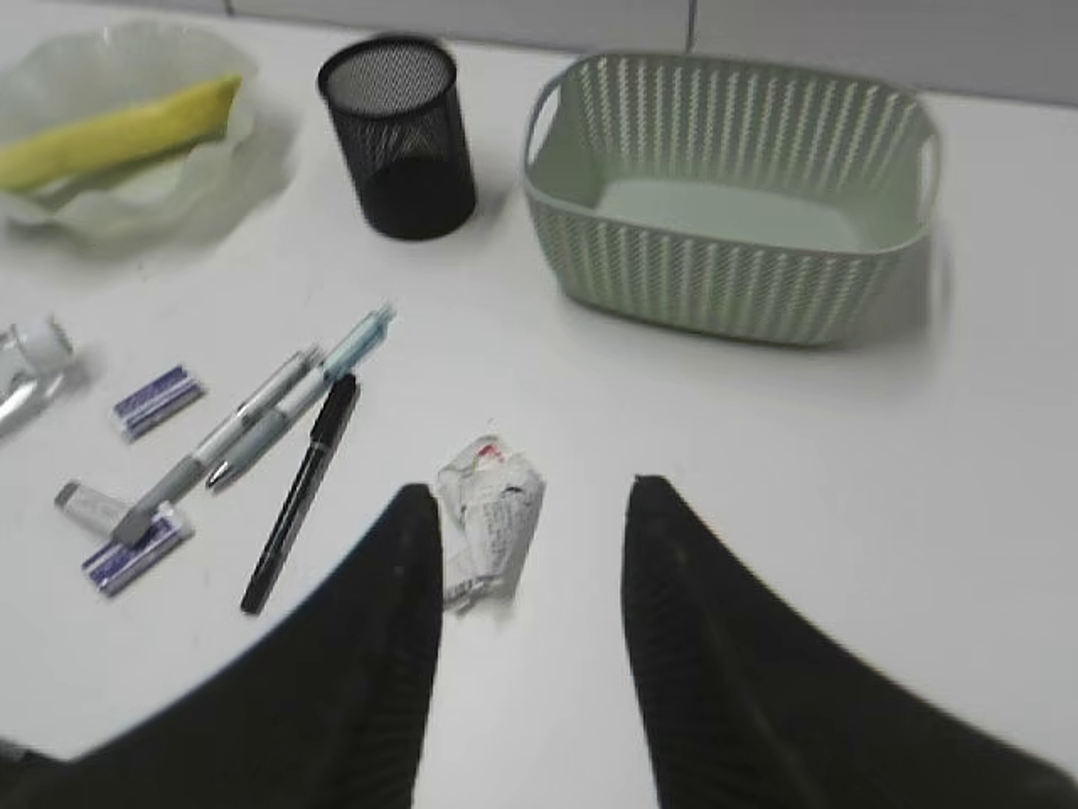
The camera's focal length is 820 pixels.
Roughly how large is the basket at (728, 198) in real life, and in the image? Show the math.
Actual size ~ 20.1 cm
Edges: (524, 168), (927, 225)
Apparent size = sqrt((927 - 524)**2 + (225 - 168)**2) = 407 px
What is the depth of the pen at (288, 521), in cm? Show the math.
Actual size ~ 13.4 cm
Edges: (249, 614), (350, 375)
Apparent size = sqrt((350 - 249)**2 + (614 - 375)**2) = 259 px
Distance = focal length * actual size / apparent size = 820 * 13.4 / 259 = 42.4 cm
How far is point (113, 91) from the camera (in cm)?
61.4
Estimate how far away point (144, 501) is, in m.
0.412
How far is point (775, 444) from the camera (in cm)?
41.7
